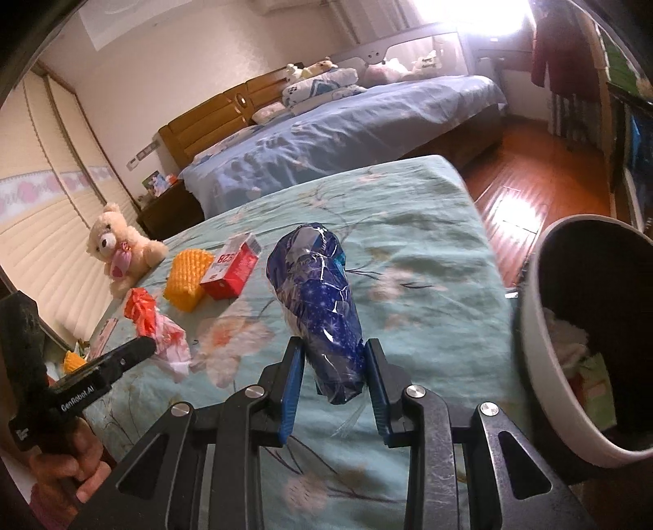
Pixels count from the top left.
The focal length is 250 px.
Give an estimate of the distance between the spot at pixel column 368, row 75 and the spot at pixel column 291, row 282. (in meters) 2.43
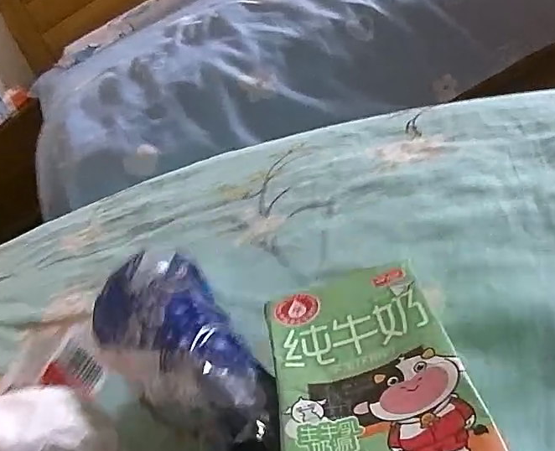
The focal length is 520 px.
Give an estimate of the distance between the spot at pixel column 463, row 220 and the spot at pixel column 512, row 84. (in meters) 0.63
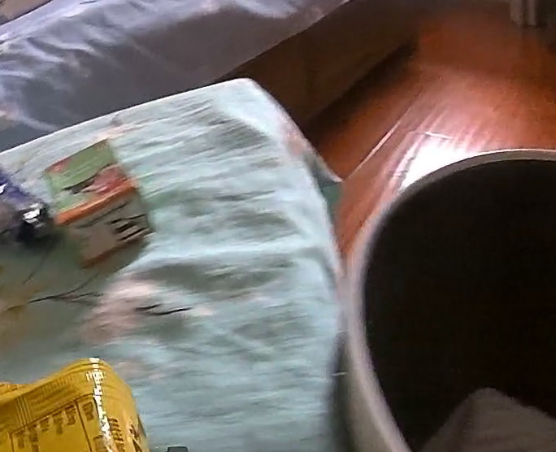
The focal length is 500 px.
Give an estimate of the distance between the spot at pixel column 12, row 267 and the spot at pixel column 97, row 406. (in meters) 0.22
